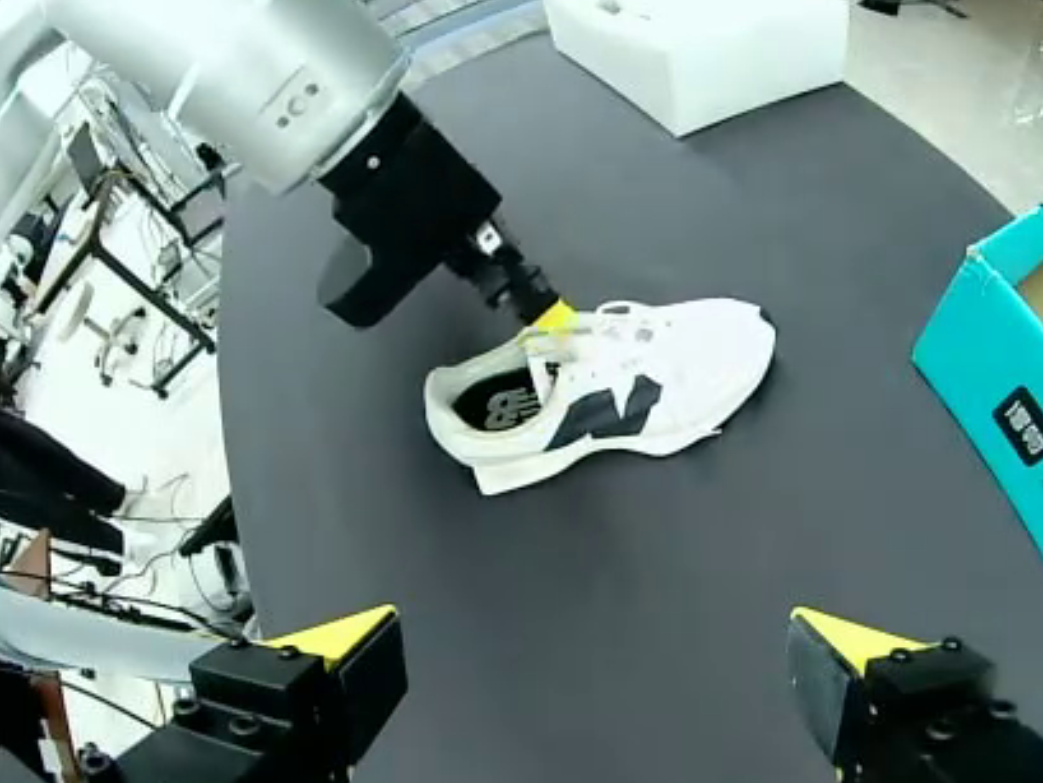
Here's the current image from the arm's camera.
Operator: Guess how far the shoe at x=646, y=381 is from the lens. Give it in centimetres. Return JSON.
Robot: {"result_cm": 40.3}
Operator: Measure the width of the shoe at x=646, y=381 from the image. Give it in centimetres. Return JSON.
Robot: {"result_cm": 11.3}
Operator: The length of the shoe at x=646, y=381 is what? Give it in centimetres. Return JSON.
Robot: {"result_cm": 28.1}
